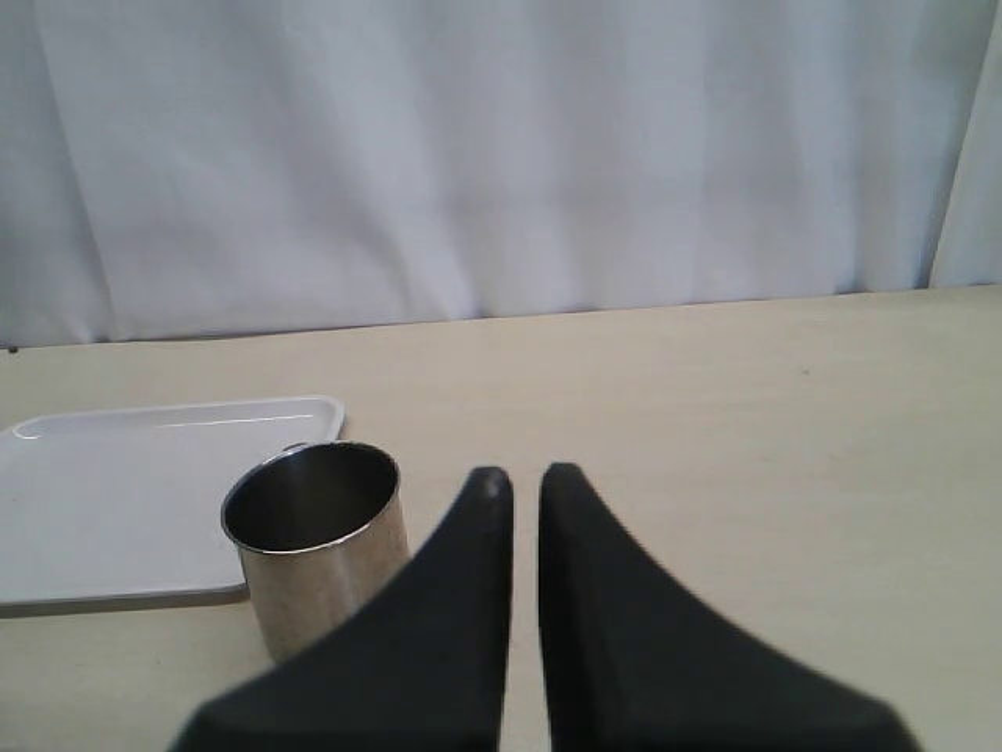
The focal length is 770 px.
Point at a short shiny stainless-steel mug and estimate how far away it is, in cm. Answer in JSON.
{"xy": [315, 517], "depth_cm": 40.9}
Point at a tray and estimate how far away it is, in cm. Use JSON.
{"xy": [113, 494], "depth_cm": 51.6}
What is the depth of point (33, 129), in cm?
66.1
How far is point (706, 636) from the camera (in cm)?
7.0
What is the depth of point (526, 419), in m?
0.554
